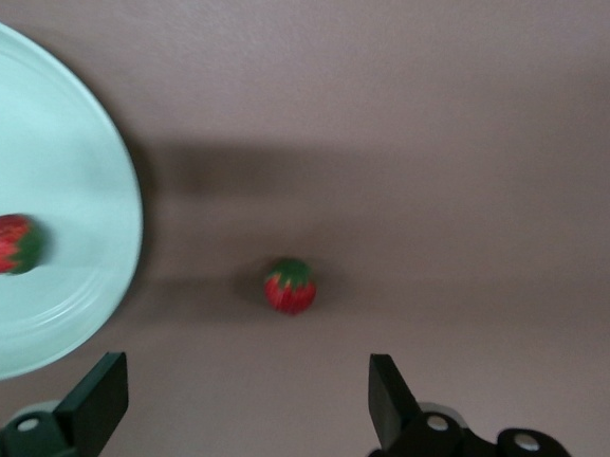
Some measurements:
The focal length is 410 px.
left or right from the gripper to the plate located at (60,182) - Left
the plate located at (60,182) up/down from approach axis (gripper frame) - Up 7.1 cm
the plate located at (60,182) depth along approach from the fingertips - 6.7 cm
